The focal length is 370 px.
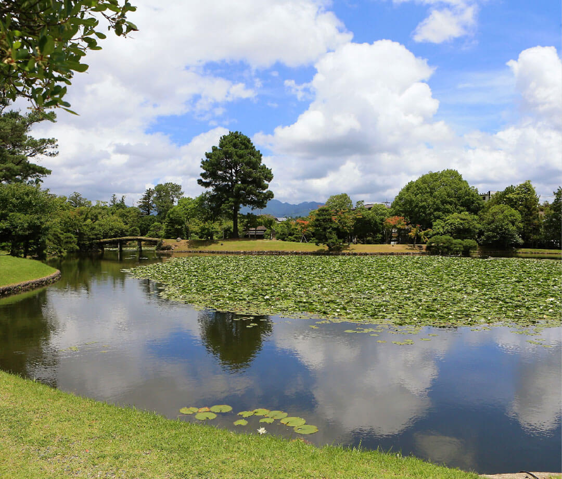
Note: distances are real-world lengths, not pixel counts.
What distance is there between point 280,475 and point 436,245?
42.4m

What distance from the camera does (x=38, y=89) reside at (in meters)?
3.16

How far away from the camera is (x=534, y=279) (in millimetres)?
18531

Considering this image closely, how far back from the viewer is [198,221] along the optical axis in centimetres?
6059

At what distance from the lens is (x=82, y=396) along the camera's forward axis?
666cm

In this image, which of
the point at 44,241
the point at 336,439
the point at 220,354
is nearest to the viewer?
the point at 336,439

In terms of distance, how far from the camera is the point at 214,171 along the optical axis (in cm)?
4944

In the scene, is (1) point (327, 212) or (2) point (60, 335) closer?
(2) point (60, 335)

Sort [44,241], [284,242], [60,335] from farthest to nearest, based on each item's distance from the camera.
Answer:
[284,242]
[44,241]
[60,335]

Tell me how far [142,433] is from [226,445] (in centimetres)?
109

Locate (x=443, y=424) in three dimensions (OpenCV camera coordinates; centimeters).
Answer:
(263, 300, 603)

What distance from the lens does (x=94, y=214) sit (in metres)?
58.8

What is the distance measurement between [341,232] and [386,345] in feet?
125

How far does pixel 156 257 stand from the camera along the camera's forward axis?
41219 millimetres

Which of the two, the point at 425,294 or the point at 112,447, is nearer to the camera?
the point at 112,447

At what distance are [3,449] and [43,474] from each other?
854 mm

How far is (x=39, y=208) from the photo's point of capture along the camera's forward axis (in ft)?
90.3

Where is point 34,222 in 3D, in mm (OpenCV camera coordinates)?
(-17671, -1210, 26609)

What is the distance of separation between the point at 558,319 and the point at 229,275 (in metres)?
15.2

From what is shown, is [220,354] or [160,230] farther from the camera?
[160,230]

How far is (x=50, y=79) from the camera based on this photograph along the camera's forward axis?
10.2 ft

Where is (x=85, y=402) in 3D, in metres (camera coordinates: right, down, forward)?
(-3.08, 2.57, 5.87)

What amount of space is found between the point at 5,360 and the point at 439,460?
371 inches
